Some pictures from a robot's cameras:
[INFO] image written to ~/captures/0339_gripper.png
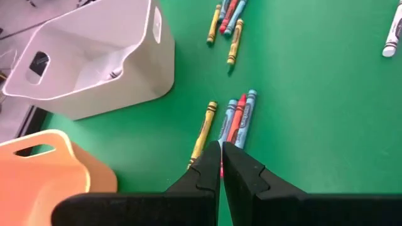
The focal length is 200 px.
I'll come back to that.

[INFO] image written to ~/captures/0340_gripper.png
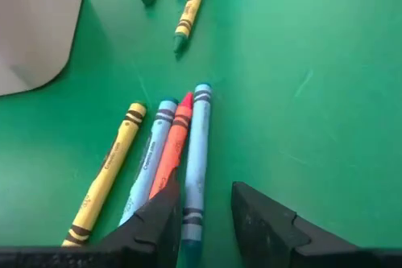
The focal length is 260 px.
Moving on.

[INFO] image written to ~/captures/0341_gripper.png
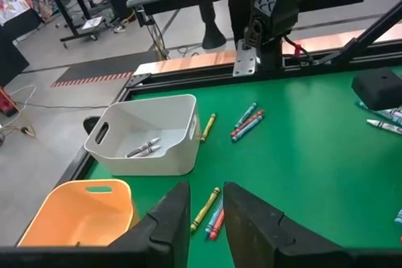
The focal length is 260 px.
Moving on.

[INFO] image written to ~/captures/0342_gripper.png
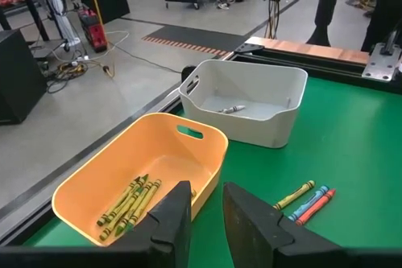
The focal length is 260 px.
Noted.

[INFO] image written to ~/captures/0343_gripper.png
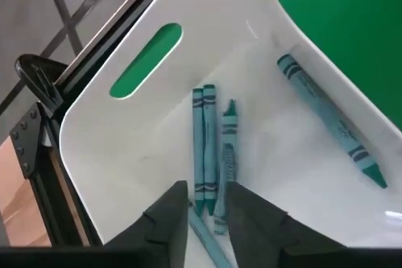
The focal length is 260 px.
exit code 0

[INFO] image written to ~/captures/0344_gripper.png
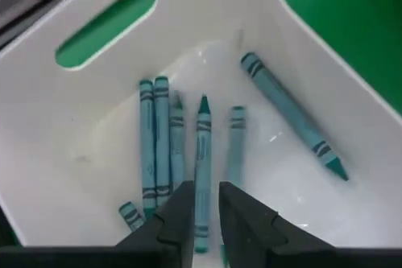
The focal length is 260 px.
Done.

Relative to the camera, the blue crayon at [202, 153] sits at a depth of 15.3cm.
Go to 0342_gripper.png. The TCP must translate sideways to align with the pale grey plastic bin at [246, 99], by 11.5cm to the right.
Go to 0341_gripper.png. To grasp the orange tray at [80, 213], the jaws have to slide left.
